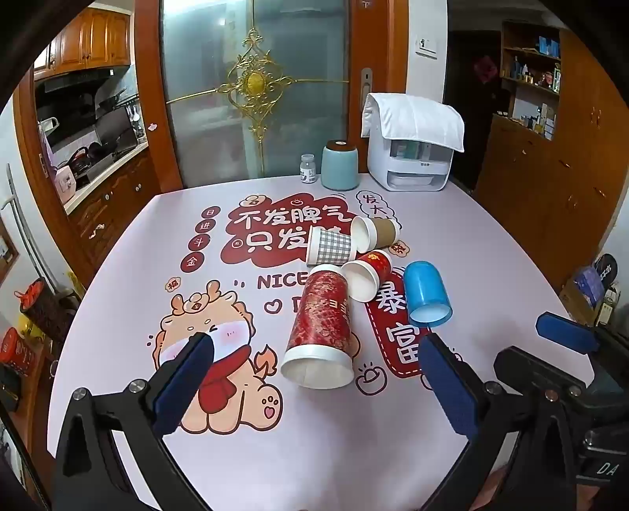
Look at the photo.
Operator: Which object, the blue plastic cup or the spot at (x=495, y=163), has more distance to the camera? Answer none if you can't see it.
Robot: The spot at (x=495, y=163)
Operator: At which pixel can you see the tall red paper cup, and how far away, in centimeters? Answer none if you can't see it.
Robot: (x=320, y=326), 28 cm
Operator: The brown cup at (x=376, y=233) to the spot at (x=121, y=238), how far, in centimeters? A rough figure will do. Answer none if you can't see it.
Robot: Approx. 70 cm
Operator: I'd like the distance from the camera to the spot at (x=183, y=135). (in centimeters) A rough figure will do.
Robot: Approx. 66 cm
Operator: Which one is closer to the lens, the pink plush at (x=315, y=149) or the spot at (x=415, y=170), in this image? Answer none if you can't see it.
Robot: none
